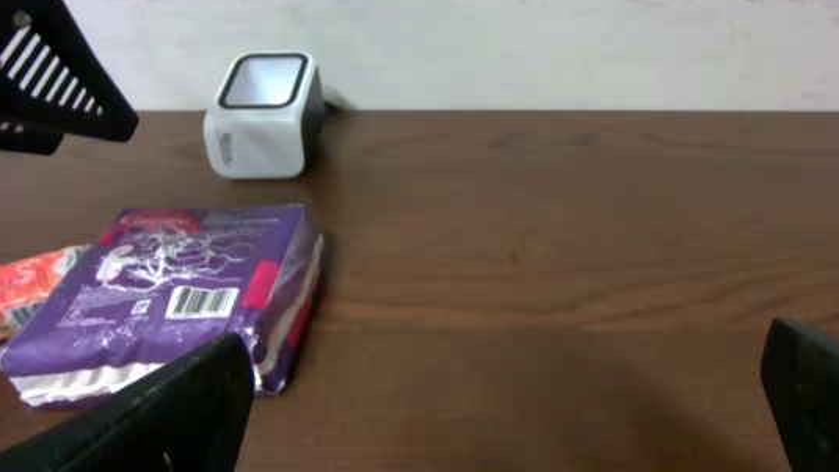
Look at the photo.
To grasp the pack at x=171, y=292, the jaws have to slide left.
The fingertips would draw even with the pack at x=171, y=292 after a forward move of 0.142m.
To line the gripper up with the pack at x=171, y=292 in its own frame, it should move 0.168m left and 0.087m down.
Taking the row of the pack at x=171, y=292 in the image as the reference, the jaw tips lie below it.
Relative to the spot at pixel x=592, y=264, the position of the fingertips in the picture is lower.
